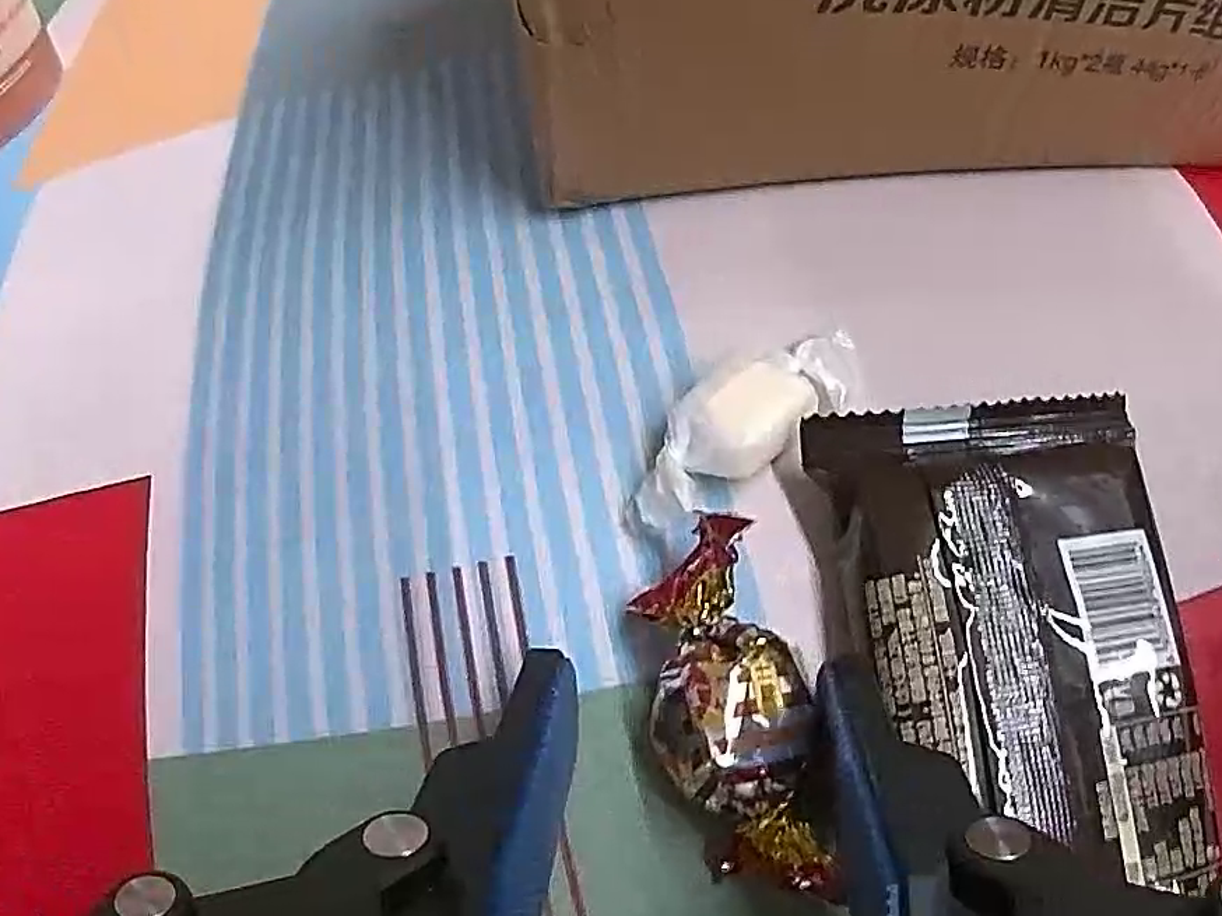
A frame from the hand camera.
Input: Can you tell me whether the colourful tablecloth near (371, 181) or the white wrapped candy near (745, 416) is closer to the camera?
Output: The white wrapped candy.
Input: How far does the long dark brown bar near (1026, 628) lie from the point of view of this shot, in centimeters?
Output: ~12.1 cm.
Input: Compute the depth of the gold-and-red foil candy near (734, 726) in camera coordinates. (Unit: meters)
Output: ~0.113 m.
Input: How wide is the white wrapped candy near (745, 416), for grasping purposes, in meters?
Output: ~0.020 m.
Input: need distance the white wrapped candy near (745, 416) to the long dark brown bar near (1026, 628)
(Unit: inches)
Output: ~2.3 in.
